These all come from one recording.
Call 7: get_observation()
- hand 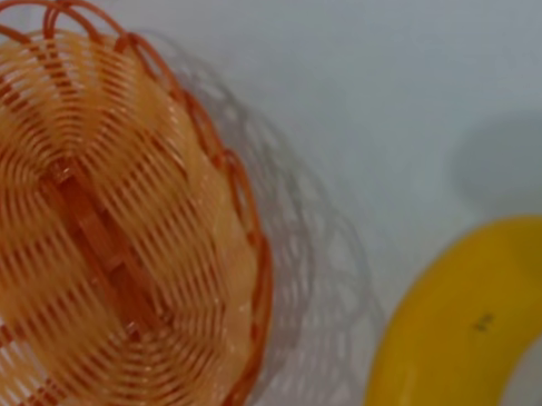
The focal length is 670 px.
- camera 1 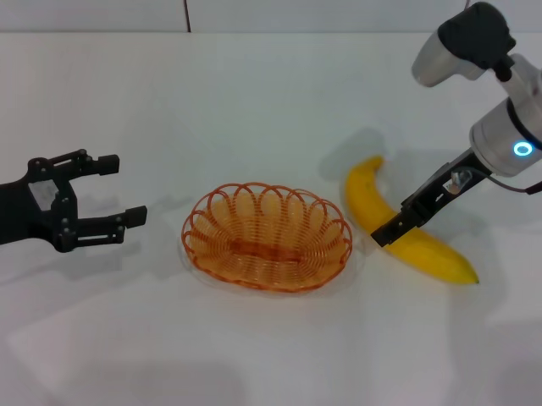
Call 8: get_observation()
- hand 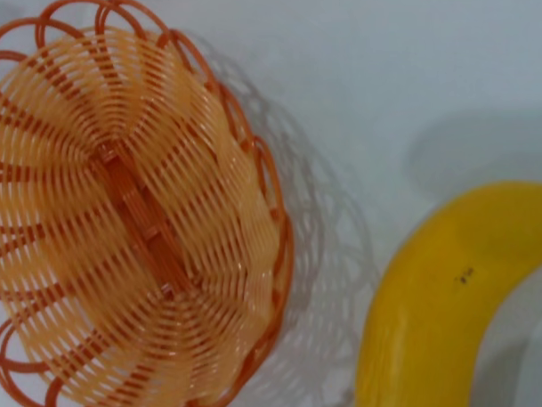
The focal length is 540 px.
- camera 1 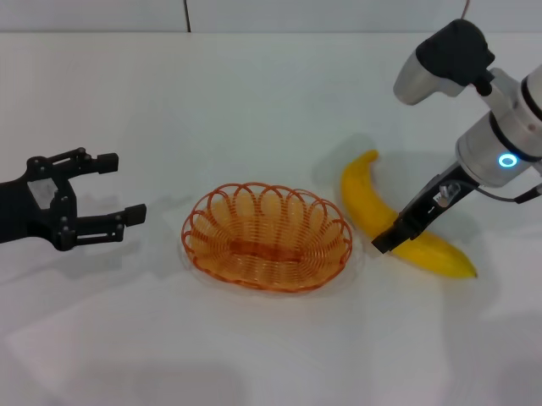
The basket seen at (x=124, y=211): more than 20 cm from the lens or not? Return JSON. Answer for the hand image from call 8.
{"estimate": true}
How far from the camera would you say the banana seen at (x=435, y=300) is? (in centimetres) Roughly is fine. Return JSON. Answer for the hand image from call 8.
{"estimate_cm": 18}
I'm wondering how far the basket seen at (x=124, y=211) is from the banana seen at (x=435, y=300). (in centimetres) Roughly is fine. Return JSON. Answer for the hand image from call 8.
{"estimate_cm": 14}
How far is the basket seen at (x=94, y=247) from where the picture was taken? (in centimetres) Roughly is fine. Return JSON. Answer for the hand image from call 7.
{"estimate_cm": 25}
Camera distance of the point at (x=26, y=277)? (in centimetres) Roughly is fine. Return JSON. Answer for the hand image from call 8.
{"estimate_cm": 22}
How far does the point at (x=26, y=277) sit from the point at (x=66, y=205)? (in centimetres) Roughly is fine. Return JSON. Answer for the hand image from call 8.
{"estimate_cm": 4}
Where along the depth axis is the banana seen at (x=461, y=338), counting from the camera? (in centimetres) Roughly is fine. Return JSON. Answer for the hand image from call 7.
{"estimate_cm": 19}
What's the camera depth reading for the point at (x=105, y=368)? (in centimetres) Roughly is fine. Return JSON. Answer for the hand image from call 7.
{"estimate_cm": 23}
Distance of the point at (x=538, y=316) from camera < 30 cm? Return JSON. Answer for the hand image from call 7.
{"estimate": true}
